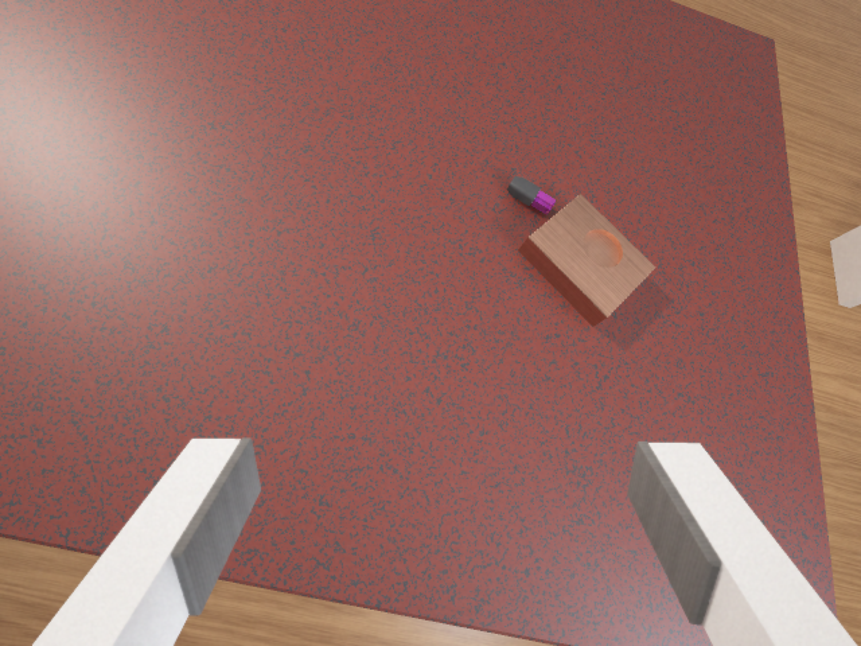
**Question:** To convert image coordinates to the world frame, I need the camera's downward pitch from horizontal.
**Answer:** 66 deg

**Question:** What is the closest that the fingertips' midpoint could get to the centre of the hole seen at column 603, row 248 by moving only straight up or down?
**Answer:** 23.6 cm

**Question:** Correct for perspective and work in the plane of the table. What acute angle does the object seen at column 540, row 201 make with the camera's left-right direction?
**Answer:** 29 deg

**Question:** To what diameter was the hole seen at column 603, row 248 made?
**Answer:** 3.2 cm

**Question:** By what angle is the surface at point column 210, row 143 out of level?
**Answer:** 0 deg

